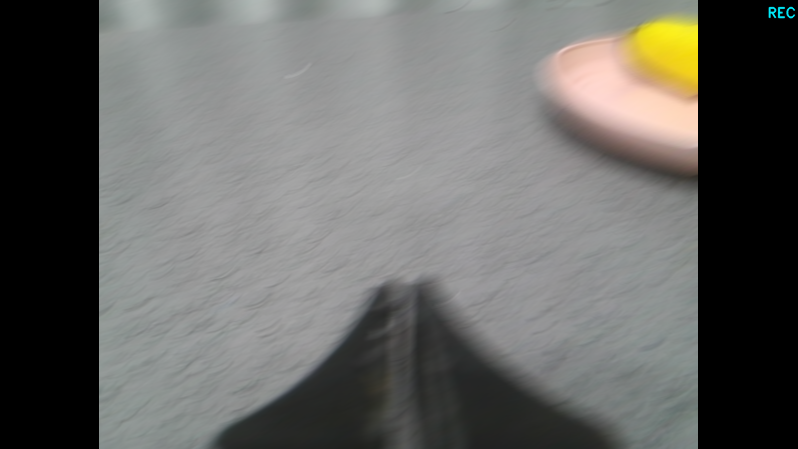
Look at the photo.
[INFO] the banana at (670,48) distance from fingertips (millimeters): 314
